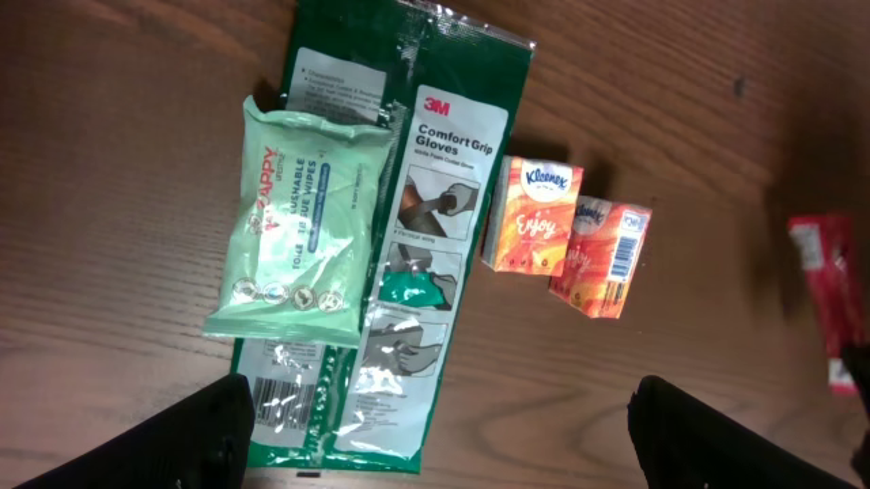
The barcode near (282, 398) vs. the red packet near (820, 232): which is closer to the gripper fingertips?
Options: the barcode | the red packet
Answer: the barcode
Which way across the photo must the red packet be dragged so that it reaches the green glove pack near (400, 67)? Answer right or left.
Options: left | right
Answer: left
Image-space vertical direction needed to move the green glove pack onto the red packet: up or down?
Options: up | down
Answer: down
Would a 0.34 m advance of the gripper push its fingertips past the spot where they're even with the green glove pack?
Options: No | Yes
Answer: Yes
